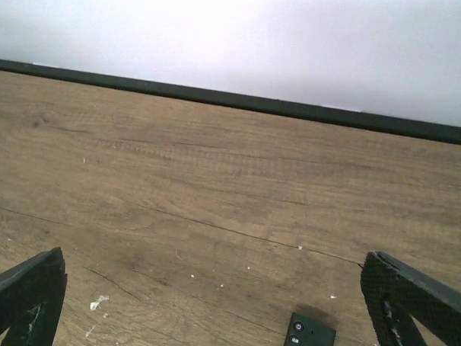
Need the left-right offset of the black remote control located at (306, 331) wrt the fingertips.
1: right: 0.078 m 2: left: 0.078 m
1
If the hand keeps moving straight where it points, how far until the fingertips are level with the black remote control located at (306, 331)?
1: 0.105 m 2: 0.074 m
1
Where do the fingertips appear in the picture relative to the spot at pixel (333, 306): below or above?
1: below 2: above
2
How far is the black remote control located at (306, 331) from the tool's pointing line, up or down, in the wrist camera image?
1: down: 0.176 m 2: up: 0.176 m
1
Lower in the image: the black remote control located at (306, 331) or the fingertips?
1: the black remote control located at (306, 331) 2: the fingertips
1
